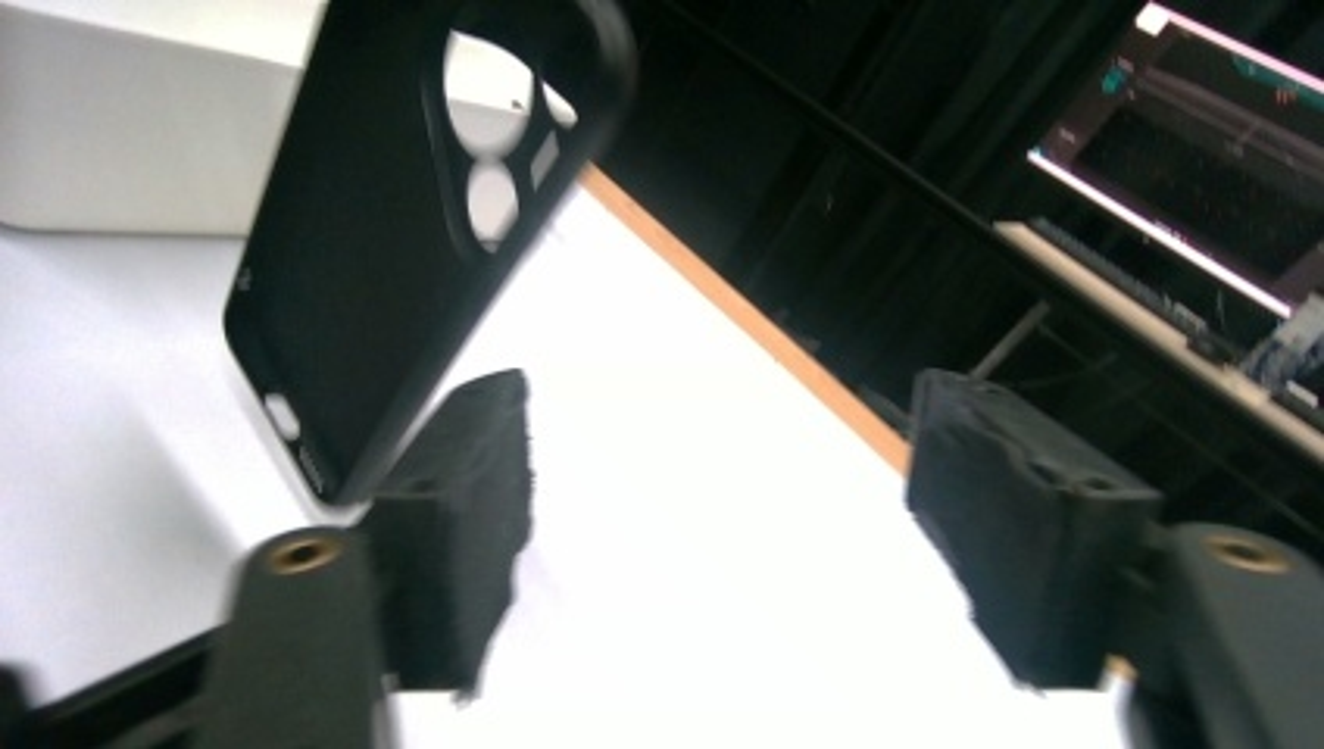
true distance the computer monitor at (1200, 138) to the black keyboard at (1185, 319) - 14.1 inches
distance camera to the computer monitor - 51.9 inches
